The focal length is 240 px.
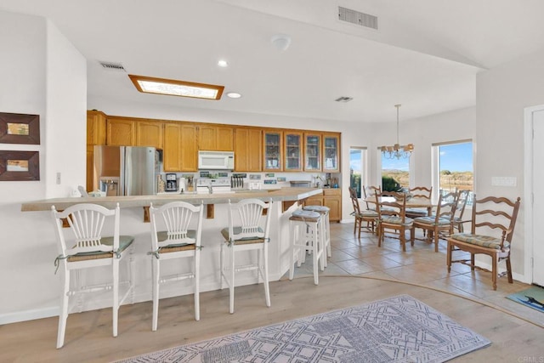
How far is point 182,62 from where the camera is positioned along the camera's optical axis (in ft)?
9.62

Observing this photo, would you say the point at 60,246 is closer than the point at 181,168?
Yes

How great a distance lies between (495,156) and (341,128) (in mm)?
3618

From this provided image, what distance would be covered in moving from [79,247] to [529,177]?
14.8 ft

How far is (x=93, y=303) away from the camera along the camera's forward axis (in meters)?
2.31

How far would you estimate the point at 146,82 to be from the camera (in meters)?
3.49

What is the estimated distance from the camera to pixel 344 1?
2.24 meters

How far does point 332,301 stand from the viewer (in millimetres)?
2453

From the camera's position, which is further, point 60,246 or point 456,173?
point 456,173

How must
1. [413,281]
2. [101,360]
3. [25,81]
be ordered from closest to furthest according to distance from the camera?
[101,360]
[25,81]
[413,281]

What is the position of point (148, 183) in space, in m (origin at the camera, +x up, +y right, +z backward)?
(-0.03, -2.10, -4.16)

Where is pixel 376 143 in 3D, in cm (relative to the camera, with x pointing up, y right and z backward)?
(104, 282, -663)

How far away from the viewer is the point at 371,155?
666 cm

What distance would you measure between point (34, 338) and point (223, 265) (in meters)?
1.55

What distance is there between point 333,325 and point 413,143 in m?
5.38

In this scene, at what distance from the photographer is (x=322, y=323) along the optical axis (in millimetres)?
2084

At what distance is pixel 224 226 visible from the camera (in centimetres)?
271

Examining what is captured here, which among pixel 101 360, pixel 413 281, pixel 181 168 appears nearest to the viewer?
pixel 101 360

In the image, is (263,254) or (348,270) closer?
(263,254)

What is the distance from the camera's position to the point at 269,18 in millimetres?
2125

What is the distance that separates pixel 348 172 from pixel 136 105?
509 centimetres

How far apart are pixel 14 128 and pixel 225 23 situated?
6.65ft

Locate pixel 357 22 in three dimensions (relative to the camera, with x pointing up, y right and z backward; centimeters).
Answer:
(153, 82, -235)
